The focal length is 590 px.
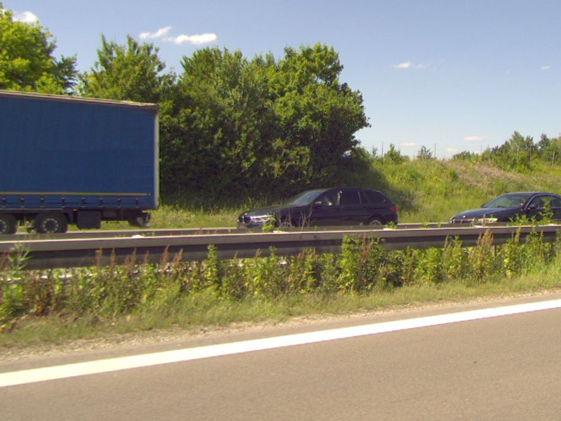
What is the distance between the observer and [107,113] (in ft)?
57.6

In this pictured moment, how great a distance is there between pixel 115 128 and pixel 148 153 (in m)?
1.21

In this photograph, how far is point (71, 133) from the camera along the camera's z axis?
17.1 m

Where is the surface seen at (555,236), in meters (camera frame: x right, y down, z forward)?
(4.75, 0.43, 9.87)

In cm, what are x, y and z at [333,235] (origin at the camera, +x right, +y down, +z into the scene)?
(74, 33, 810)

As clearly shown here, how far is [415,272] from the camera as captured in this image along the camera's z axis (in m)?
8.33

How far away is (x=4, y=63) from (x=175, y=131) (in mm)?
18839

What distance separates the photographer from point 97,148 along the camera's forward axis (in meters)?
17.5

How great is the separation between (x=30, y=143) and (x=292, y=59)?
28618 mm

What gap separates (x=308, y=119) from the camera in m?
33.5

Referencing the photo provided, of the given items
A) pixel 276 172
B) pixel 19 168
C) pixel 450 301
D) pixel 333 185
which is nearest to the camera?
pixel 450 301

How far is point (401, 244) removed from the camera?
28.4 feet

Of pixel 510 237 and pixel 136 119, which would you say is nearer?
pixel 510 237

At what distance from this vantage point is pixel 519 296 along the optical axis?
741 centimetres

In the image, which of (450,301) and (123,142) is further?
(123,142)

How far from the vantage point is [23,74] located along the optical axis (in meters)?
33.5

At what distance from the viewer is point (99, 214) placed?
17.6 meters

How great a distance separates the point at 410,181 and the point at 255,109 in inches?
451

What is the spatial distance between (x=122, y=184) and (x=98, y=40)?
1535cm

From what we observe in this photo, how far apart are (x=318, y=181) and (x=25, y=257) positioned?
94.3 feet

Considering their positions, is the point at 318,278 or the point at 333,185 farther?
the point at 333,185

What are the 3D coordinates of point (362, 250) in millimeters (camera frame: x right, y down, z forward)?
(1136, 522, 8093)

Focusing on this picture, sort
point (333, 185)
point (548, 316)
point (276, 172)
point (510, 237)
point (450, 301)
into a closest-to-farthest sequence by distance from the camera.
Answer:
point (548, 316), point (450, 301), point (510, 237), point (276, 172), point (333, 185)
